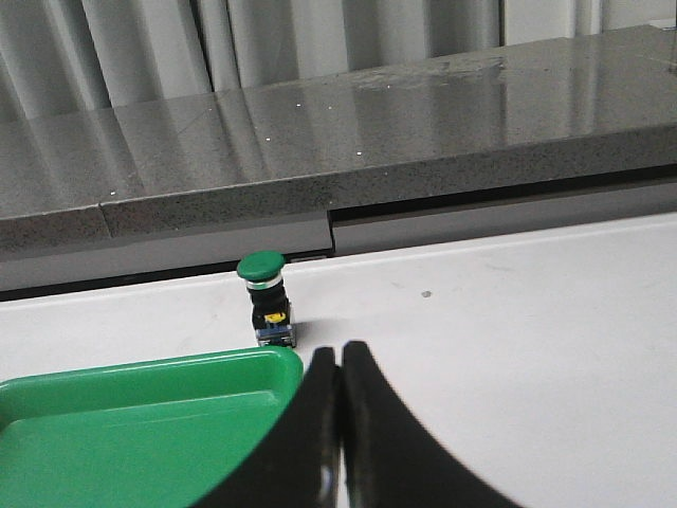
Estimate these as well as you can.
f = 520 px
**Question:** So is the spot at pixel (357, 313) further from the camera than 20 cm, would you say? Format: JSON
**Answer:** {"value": true}

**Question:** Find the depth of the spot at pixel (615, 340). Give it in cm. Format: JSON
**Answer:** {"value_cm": 38.7}

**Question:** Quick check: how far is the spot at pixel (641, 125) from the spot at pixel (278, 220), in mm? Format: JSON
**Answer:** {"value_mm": 363}

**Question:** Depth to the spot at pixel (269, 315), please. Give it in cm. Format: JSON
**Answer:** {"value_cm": 41.4}

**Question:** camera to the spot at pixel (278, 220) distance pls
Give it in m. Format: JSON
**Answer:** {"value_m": 0.547}

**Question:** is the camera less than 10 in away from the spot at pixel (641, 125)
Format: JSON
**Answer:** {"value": false}

